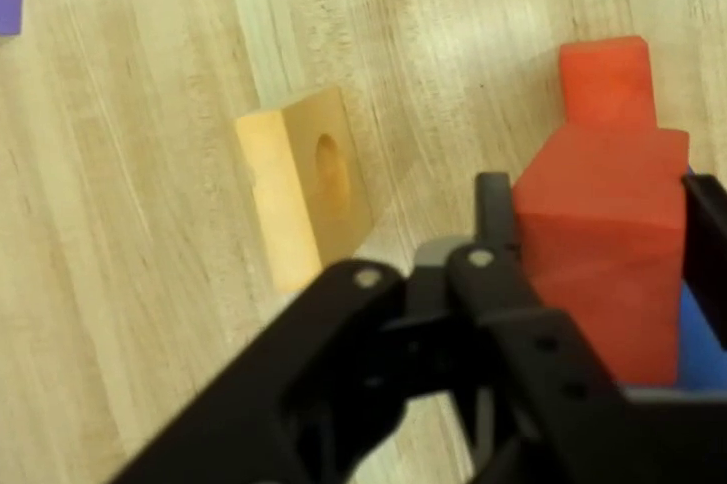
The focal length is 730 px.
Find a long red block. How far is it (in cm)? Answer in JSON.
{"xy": [608, 82], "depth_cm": 30.1}
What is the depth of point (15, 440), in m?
0.431
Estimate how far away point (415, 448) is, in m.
0.396
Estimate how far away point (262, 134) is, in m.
0.287
